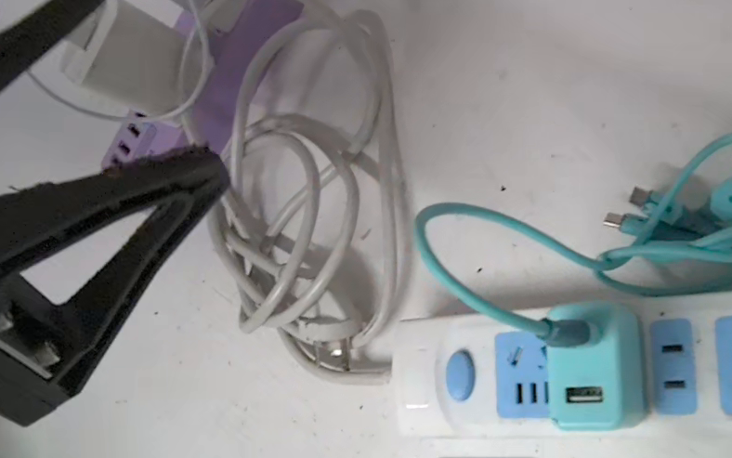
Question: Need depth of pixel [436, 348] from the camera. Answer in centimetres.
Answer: 27.5 centimetres

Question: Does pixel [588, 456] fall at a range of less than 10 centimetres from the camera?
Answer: no

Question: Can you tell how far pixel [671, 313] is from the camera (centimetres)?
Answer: 21.9 centimetres

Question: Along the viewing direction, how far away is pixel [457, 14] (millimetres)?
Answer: 338 millimetres

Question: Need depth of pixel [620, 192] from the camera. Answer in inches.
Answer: 10.6 inches

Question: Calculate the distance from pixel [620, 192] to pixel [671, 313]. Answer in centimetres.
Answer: 6.7 centimetres

